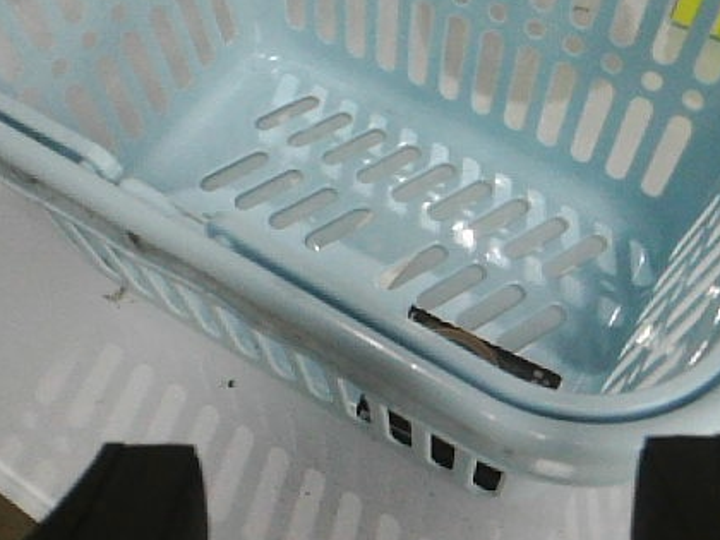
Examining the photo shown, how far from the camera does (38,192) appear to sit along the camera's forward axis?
0.237m

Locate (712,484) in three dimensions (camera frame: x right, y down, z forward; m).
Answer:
(0.040, 0.024, 0.095)

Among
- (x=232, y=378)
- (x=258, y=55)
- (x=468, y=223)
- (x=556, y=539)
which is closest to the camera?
(x=556, y=539)

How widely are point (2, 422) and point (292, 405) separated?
0.427ft

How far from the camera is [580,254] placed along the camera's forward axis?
1.365 ft

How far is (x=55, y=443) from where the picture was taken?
38.7 cm

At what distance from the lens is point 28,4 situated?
1.146 ft

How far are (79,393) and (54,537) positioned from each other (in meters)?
0.324

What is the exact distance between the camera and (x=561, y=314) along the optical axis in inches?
15.73

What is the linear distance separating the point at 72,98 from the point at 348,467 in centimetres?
20.4

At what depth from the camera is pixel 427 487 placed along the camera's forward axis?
0.370 m

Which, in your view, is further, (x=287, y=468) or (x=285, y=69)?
(x=285, y=69)

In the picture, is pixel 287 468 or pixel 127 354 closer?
pixel 287 468

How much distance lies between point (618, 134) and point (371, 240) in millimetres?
129

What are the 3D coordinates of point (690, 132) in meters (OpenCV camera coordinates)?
(0.144, -0.060, 0.363)

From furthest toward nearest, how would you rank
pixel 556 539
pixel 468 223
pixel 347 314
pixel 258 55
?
pixel 258 55
pixel 468 223
pixel 556 539
pixel 347 314

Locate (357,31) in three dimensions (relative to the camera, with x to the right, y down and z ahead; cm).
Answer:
(-0.1, -12.4, 44.1)

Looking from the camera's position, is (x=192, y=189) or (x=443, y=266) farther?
(x=192, y=189)

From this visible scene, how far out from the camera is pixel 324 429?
1.262 ft

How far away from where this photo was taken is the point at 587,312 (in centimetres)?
40.0

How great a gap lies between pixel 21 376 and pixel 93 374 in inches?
1.29

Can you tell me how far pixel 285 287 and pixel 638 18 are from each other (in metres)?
0.216

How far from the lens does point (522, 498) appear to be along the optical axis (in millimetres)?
365
